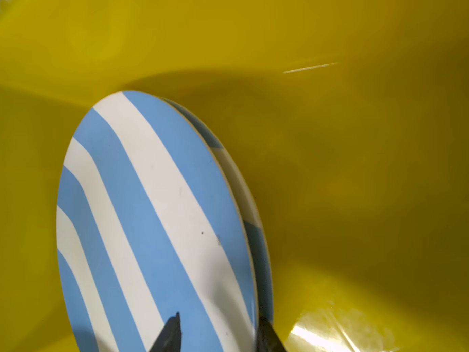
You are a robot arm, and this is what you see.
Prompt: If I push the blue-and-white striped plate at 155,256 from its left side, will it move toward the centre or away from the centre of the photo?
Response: toward the centre

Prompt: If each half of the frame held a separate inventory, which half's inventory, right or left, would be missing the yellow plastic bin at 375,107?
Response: left

